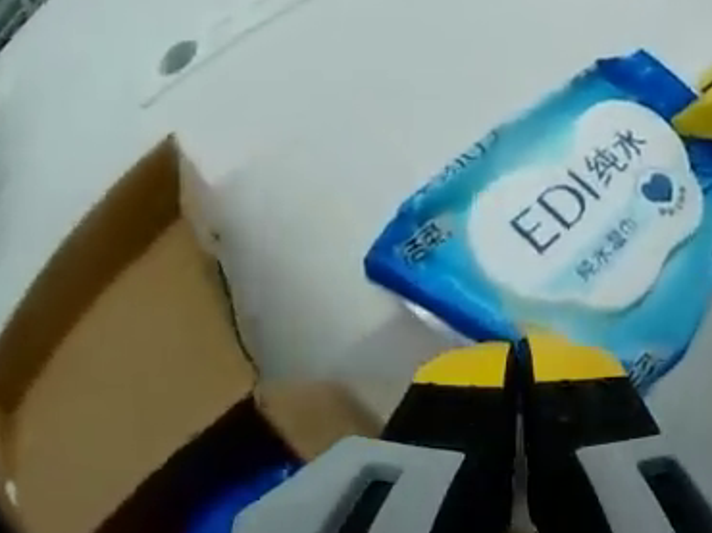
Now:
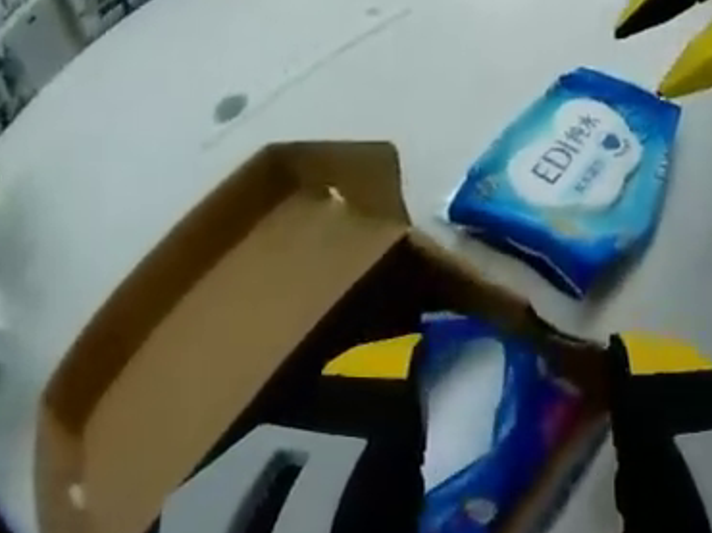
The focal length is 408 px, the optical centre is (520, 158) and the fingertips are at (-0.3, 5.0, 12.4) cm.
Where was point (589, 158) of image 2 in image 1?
[616, 214]
